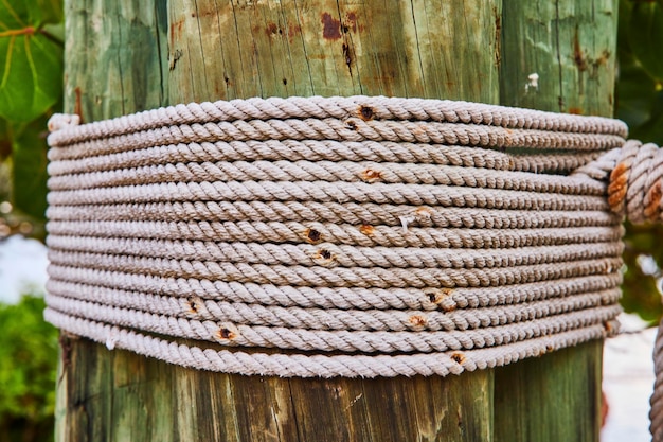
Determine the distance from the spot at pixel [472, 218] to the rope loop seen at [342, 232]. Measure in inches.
5.1in.

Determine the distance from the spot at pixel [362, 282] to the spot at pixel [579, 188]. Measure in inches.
11.0in.

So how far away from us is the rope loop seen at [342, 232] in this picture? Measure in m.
0.901m.

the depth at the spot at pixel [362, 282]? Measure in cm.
90.3cm.

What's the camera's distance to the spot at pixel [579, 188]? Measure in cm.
102.7cm.

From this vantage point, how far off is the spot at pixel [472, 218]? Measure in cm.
92.9cm.

